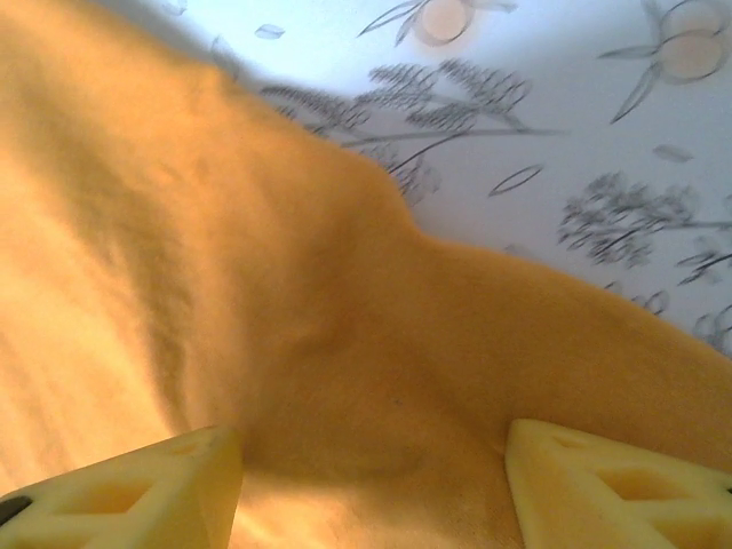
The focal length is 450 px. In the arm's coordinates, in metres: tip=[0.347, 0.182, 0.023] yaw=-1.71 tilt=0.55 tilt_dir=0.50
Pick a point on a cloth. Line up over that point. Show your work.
Cloth: pixel (286, 343)
Spot straight below the gripper: (381, 437)
Offset right in the image ≈ -0.023 m
Offset up in the image ≈ 0.020 m
Image right, in the arm's axes = (cos(yaw), sin(yaw)) = (cos(-1.71), sin(-1.71)) = (-0.139, -0.990)
Image up, in the arm's axes = (-sin(yaw), cos(yaw)) = (0.990, -0.139)
Move = offset right · image right + offset up · image up = -0.023 · (-0.139, -0.990) + 0.020 · (0.990, -0.139) = (0.023, 0.020) m
Target = tip + move = (0.347, 0.182) + (0.023, 0.020) = (0.370, 0.202) m
Distance to move = √(0.023² + 0.020²) = 0.030 m
Already lined up (within 0.02 m)? 0.030 ≥ 0.02, so no
